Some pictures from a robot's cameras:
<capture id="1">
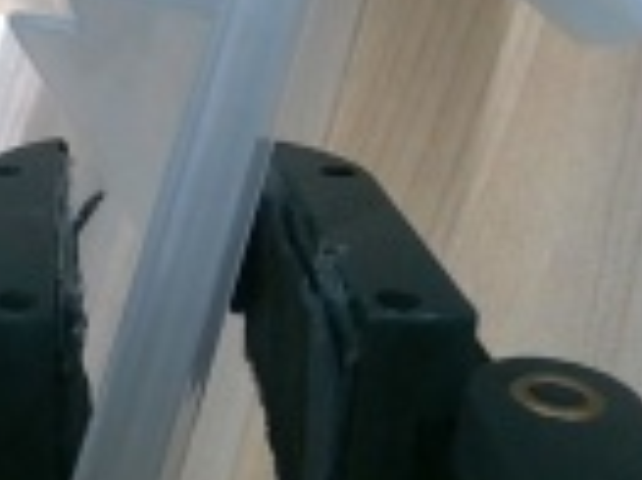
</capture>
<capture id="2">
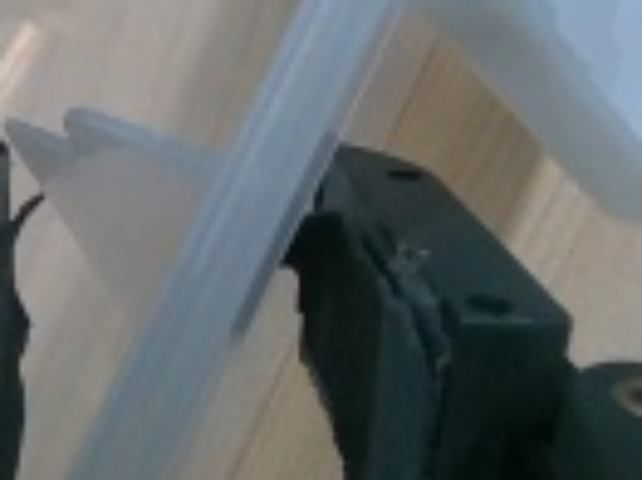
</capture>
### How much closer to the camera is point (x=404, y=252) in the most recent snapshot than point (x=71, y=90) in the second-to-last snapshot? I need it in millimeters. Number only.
88

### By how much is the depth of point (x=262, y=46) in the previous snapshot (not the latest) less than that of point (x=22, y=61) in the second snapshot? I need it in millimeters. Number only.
93

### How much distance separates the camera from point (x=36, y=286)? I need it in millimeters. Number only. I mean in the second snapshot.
170

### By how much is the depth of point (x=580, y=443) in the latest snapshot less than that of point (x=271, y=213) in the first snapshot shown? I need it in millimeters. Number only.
23

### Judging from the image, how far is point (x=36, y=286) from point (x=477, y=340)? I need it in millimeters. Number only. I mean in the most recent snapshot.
108

